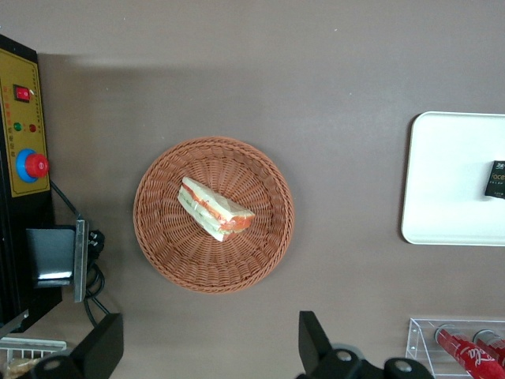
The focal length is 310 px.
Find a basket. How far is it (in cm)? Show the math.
Location: (260, 252)
Endpoints: (132, 215), (293, 215)
Size in pixels = 293 - 132 = 161 px
Actual size ~ 29.5 cm
Distance from the camera = focal length * actual size / size in pixels = 310 * 29.5 / 161 = 56.8 cm
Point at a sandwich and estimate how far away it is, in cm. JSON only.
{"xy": [214, 209], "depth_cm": 50.6}
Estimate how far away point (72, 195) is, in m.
0.601
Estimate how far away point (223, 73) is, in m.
0.578
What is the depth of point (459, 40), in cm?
57.9
